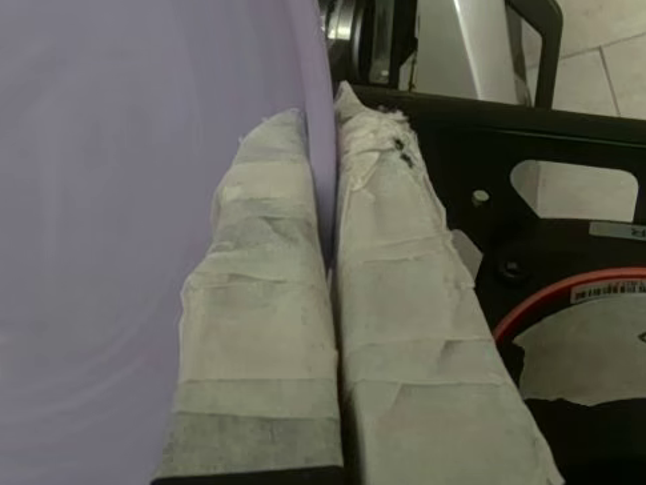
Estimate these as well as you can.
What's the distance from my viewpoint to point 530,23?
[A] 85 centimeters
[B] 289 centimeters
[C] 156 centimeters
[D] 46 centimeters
A
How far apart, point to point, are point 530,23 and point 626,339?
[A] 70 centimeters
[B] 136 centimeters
A
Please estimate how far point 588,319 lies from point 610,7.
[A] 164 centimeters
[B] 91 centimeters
B
